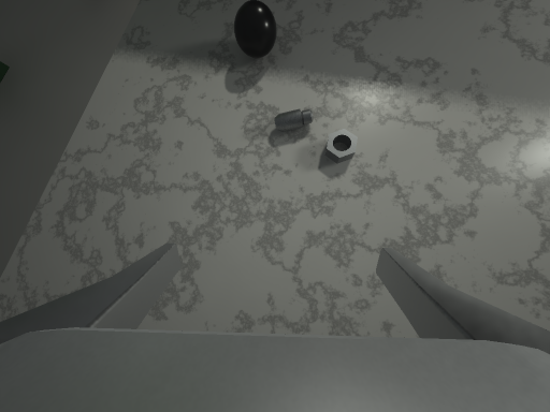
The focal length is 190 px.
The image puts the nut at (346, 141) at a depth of 22.6 cm.
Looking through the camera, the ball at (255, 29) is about 23.0 cm away.
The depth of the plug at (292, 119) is 22.8 cm.
